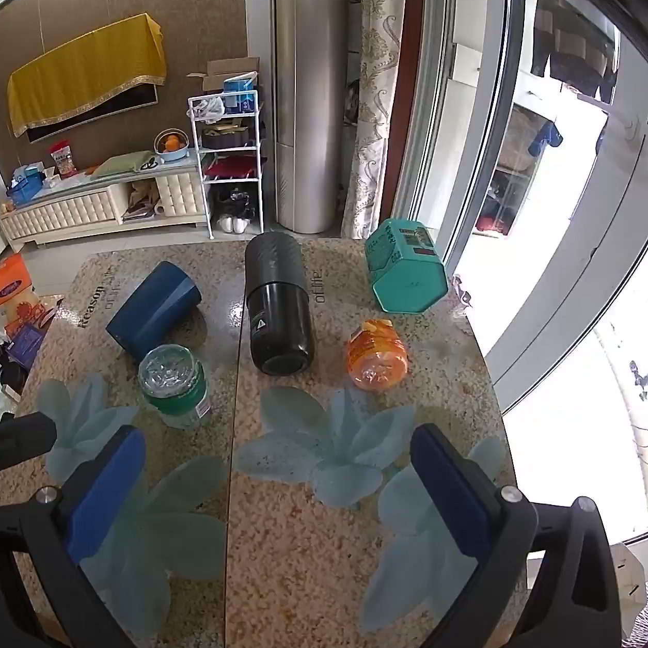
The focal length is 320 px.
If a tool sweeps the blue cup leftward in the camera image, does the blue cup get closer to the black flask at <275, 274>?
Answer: no
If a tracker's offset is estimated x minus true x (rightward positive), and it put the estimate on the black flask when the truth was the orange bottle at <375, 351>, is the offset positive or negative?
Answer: negative
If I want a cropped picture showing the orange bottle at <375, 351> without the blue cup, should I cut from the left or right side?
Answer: left
